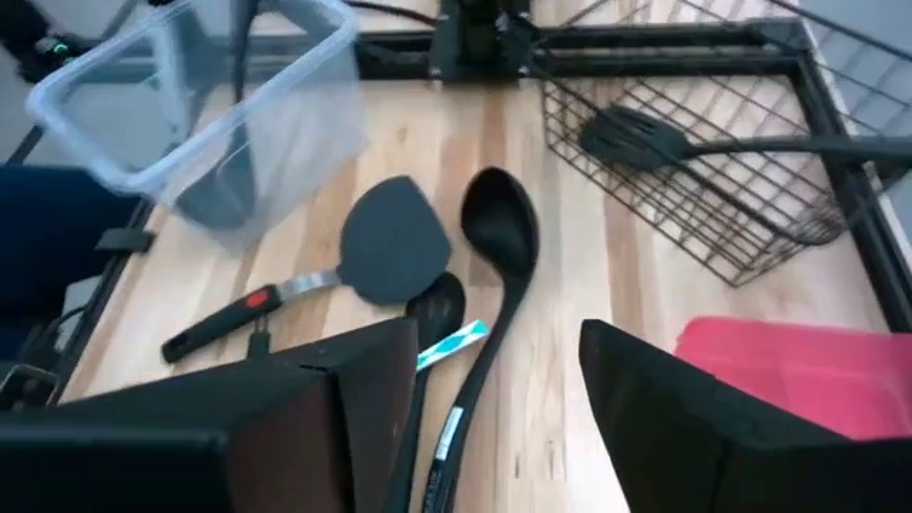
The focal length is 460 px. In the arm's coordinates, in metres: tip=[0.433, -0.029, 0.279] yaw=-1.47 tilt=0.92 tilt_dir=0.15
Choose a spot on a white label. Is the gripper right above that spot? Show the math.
White label: at (453, 418)
Spot straight below the gripper: (496, 481)
Gap right in the image ≈ -0.031 m
Gap up in the image ≈ 0.043 m
Image right, in the arm's axes = (cos(yaw), sin(yaw)) = (cos(-1.47), sin(-1.47)) = (0.101, -0.995)
Image up, in the arm's axes = (-sin(yaw), cos(yaw)) = (0.995, 0.101)
Move = gap right * image right + gap up * image up = -0.031 * (0.101, -0.995) + 0.043 * (0.995, 0.101) = (0.040, 0.035) m
Target = tip + move = (0.433, -0.029) + (0.040, 0.035) = (0.473, 0.006) m
Length of the move = sqrt(0.040^2 + 0.035^2) = 0.053 m
Lined up (within 0.02 m)? 0.053 >= 0.02, so no
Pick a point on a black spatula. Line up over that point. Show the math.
Black spatula: at (394, 250)
Spot straight below the gripper: (496, 481)
Gap right in the image ≈ -0.088 m
Gap up in the image ≈ 0.197 m
Image right, in the arm's axes = (cos(yaw), sin(yaw)) = (cos(-1.47), sin(-1.47)) = (0.101, -0.995)
Image up, in the arm's axes = (-sin(yaw), cos(yaw)) = (0.995, 0.101)
Move = gap right * image right + gap up * image up = -0.088 * (0.101, -0.995) + 0.197 * (0.995, 0.101) = (0.187, 0.107) m
Target = tip + move = (0.433, -0.029) + (0.187, 0.107) = (0.620, 0.078) m
Length of the move = sqrt(0.187^2 + 0.107^2) = 0.215 m
Lined up to begin with (within 0.02 m)? 0.215 >= 0.02, so no
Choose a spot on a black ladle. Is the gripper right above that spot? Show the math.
Black ladle: at (499, 214)
Spot straight below the gripper: (496, 481)
Gap right in the image ≈ 0.013 m
Gap up in the image ≈ 0.218 m
Image right, in the arm's axes = (cos(yaw), sin(yaw)) = (cos(-1.47), sin(-1.47)) = (0.101, -0.995)
Image up, in the arm's axes = (-sin(yaw), cos(yaw)) = (0.995, 0.101)
Move = gap right * image right + gap up * image up = 0.013 * (0.101, -0.995) + 0.218 * (0.995, 0.101) = (0.218, 0.009) m
Target = tip + move = (0.433, -0.029) + (0.218, 0.009) = (0.651, -0.020) m
Length of the move = sqrt(0.218^2 + 0.009^2) = 0.218 m
Lined up (within 0.02 m)? 0.218 >= 0.02, so no
